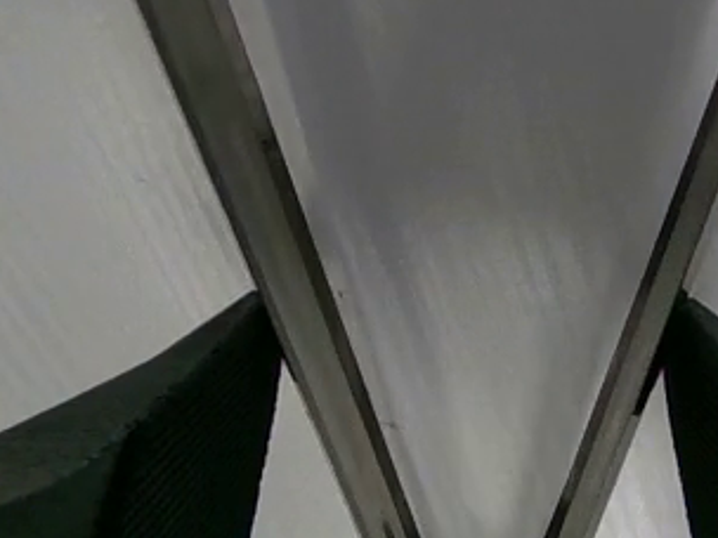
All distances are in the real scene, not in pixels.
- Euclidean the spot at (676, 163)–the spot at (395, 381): 6.4 centimeters
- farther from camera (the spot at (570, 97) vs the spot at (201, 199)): the spot at (201, 199)
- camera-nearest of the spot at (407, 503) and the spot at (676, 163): the spot at (676, 163)
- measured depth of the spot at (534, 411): 16.8 centimeters
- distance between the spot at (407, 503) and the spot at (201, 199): 7.4 centimeters
